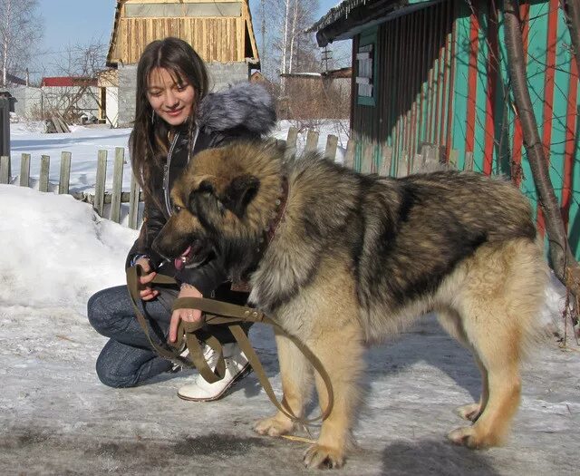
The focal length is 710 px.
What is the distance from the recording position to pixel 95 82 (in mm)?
32500

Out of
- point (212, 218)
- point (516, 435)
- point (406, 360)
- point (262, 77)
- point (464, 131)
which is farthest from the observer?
point (262, 77)

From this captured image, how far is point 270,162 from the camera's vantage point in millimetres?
2902

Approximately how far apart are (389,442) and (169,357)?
115 centimetres

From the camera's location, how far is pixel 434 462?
118 inches

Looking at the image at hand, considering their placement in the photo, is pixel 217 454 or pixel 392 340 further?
pixel 392 340

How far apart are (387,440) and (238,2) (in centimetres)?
2588

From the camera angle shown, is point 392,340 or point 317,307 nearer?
point 317,307

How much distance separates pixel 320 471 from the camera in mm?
2904

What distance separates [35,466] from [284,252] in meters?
1.33

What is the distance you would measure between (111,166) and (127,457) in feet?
35.6

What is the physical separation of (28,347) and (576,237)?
4118mm

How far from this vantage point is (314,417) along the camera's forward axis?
3.50 metres

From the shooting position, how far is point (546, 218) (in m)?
4.87

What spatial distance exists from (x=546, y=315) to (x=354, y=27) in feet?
19.4

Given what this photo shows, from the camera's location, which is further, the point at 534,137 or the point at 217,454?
the point at 534,137

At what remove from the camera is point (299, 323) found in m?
2.92

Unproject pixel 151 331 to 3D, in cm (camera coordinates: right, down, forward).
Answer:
(-69, 47, 356)

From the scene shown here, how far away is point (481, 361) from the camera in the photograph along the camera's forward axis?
332 cm

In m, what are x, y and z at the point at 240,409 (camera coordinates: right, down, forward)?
(-0.25, 0.87, 3.58)

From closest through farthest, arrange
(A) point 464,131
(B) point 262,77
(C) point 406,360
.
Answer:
(C) point 406,360
(A) point 464,131
(B) point 262,77

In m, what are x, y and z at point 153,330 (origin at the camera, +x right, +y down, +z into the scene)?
(-0.69, 0.47, 3.57)

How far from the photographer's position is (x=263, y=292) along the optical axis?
295cm
